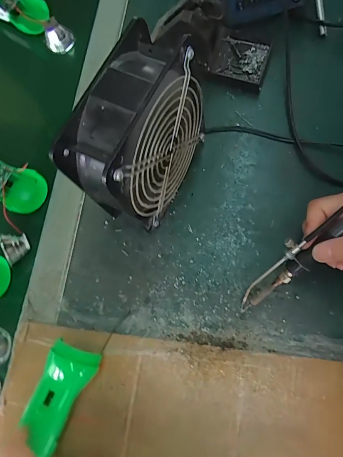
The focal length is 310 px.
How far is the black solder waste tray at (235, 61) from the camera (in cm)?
41.6
